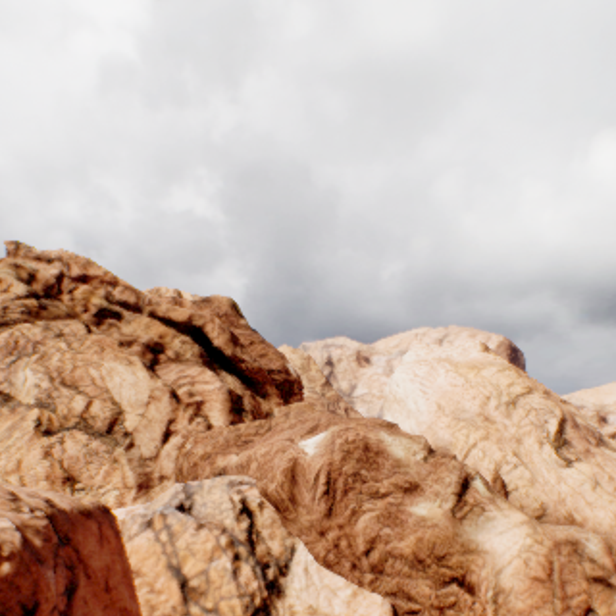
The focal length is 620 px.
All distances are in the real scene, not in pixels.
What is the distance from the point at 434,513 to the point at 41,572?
23.8m

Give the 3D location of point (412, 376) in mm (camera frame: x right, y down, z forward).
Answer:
(7269, 4987, 42073)

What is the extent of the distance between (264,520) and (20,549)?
23.0 meters

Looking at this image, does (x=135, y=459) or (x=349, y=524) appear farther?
(x=135, y=459)

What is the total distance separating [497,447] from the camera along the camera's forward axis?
35712mm

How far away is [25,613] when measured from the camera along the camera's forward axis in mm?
7027

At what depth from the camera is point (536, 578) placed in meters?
26.1

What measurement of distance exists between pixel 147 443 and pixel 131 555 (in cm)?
1180

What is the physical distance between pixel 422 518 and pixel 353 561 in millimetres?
3915

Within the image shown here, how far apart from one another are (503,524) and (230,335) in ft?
96.4

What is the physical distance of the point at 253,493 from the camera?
29933mm

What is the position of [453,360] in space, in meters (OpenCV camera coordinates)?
(10.63, 4.16, 44.56)

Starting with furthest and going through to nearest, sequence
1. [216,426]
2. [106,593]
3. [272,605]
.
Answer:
[216,426] → [272,605] → [106,593]

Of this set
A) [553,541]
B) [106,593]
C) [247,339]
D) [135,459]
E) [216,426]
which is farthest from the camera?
[247,339]

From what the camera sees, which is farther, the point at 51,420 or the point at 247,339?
the point at 247,339

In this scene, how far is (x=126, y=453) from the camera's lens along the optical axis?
122 feet

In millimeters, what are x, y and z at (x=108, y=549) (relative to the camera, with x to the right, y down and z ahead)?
(-3575, 4370, 10561)

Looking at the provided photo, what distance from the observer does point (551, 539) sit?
2761 centimetres

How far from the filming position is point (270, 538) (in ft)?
93.6

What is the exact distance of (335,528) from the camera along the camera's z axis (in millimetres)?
28346

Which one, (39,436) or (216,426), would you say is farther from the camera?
(216,426)

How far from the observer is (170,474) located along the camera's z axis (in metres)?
37.9

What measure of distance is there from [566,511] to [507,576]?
730cm
